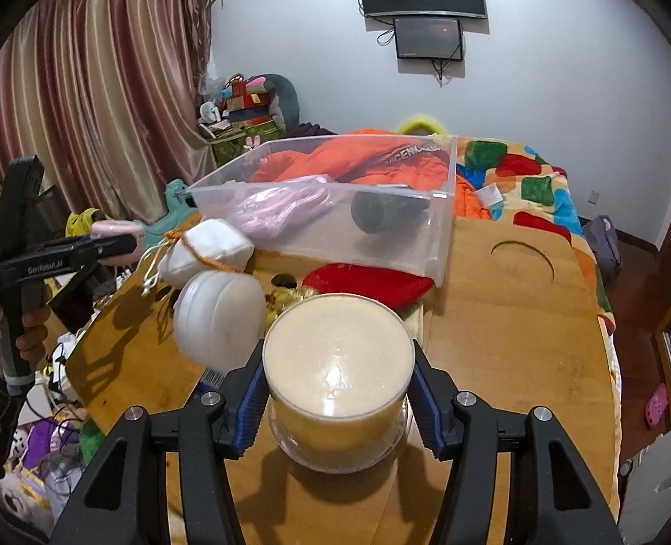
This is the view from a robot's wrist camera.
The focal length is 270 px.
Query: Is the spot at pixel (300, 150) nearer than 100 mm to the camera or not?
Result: No.
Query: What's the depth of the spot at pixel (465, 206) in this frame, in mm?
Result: 374 mm.
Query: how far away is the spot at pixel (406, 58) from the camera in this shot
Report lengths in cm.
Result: 123.6 cm.
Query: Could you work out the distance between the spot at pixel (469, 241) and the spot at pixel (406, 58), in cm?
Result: 164.1 cm.
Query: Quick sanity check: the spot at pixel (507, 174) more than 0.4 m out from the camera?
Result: Yes.
